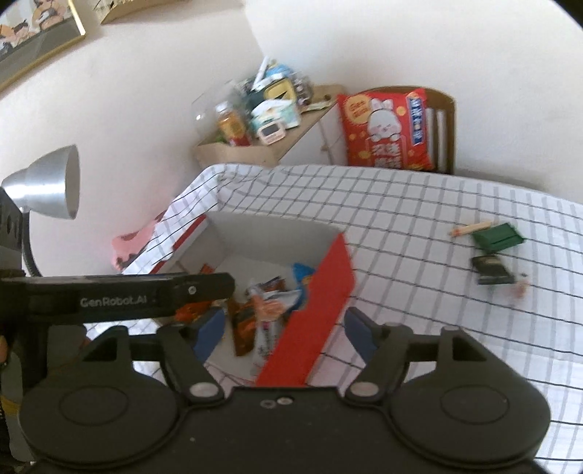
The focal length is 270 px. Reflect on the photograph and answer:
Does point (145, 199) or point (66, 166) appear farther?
point (145, 199)

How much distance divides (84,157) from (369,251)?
0.775m

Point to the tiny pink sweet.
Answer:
(519,290)

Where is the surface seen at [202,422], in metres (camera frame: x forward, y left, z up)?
(0.046, 0.017, -0.036)

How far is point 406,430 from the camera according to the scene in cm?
4.1

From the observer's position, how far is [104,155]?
2.087 ft

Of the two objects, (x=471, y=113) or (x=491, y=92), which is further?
(x=471, y=113)

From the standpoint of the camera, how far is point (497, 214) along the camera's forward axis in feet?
1.228

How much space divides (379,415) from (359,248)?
41.1 cm

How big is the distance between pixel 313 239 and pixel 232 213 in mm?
154

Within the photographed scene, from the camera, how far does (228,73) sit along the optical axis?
0.918m

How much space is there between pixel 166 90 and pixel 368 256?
0.829 metres

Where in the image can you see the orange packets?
(251, 321)

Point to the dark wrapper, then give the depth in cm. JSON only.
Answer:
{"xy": [492, 271], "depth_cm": 28.2}

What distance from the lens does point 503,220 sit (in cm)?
36.0

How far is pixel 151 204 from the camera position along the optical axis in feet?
2.619

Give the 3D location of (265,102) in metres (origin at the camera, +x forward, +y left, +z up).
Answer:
(0.845, 0.070, 0.511)

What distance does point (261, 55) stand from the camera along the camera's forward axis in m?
1.034

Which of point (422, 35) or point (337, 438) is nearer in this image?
point (337, 438)

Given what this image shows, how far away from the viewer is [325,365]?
327 millimetres
